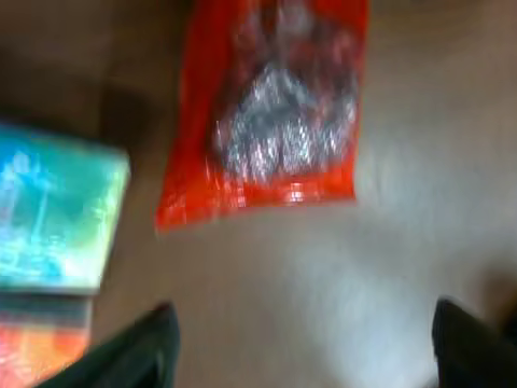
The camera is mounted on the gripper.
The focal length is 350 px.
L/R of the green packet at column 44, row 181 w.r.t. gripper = left
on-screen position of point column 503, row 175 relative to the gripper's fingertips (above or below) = above
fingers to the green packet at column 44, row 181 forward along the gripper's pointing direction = 44 millimeters
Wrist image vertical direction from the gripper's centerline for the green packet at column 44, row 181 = up
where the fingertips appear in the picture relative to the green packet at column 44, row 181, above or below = below
